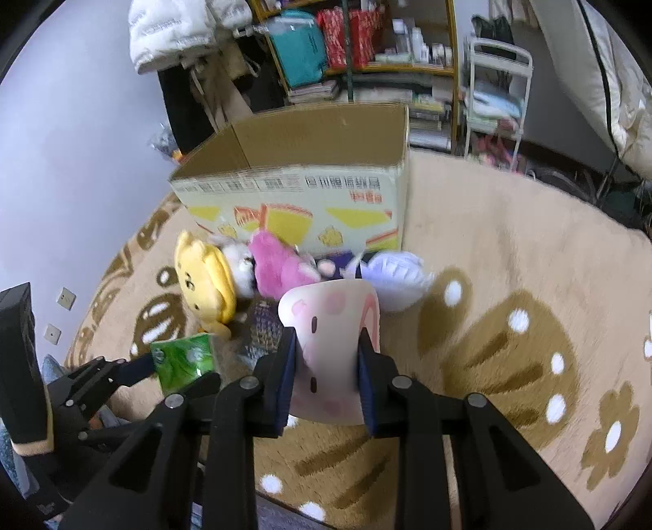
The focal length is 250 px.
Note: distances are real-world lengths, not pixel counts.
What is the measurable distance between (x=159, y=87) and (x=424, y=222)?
135.3 cm

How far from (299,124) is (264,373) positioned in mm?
301

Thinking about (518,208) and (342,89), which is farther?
(342,89)

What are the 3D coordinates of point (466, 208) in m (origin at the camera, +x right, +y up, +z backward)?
(0.175, 0.077, -0.269)

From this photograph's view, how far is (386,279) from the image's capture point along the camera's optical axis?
183 mm

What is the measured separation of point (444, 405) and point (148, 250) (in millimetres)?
483

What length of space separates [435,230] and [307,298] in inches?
7.96

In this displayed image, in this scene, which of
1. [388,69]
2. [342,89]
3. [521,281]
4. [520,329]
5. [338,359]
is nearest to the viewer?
[338,359]

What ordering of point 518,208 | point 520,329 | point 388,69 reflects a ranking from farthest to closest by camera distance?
point 388,69, point 518,208, point 520,329

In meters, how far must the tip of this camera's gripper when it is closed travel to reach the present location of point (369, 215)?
0.113

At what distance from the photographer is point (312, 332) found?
4.26 inches

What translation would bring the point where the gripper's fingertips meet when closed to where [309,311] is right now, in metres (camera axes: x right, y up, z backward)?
(-0.008, 0.018, 0.014)

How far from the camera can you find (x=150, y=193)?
101.6 cm

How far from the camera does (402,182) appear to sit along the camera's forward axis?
17.7 centimetres

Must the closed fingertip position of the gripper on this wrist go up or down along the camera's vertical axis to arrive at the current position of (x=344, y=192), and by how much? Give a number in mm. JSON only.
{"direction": "up", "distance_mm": 96}

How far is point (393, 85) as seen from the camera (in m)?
0.759

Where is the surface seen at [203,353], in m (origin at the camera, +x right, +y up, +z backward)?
(-0.086, -0.058, -0.156)

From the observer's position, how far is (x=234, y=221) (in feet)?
0.855

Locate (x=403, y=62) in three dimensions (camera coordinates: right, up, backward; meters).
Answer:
(0.278, 0.735, -0.629)

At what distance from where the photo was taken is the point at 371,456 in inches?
6.52

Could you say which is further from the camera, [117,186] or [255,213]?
[117,186]

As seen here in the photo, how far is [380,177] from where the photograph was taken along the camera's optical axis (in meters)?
0.163

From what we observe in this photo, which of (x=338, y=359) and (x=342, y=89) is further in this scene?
(x=342, y=89)

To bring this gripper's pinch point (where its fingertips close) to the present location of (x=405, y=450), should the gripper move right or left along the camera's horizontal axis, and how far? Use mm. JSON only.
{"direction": "right", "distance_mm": 19}

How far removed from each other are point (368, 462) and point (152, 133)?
1408mm

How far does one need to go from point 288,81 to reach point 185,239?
0.908m

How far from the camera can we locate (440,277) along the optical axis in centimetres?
23.2
